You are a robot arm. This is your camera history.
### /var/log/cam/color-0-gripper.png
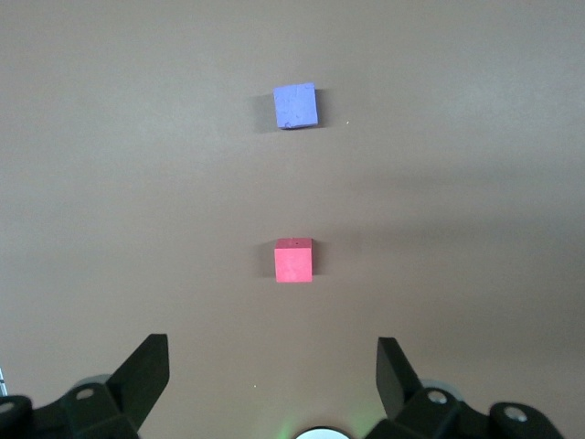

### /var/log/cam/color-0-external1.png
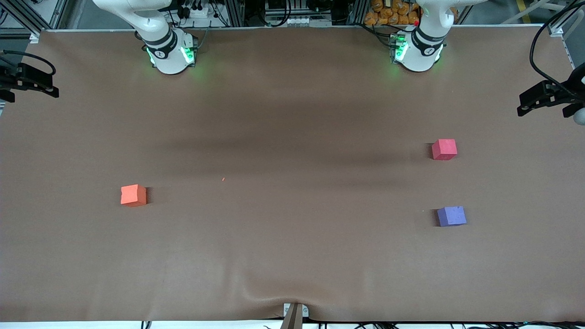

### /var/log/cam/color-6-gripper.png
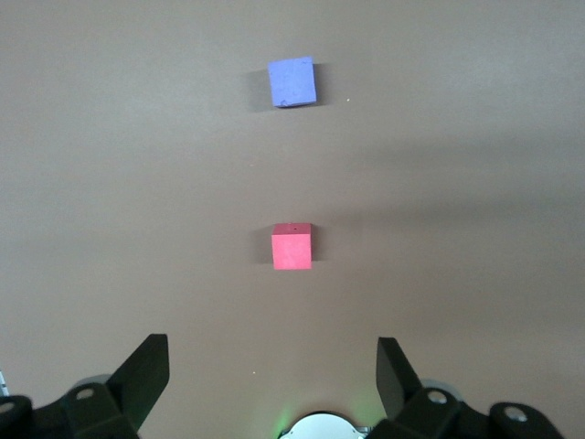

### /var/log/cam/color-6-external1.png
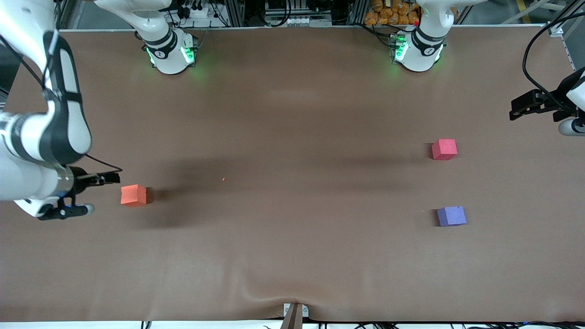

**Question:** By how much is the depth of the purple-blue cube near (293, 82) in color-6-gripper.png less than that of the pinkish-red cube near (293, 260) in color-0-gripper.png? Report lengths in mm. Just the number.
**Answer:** 96

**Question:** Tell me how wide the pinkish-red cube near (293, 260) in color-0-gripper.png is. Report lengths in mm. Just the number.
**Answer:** 63

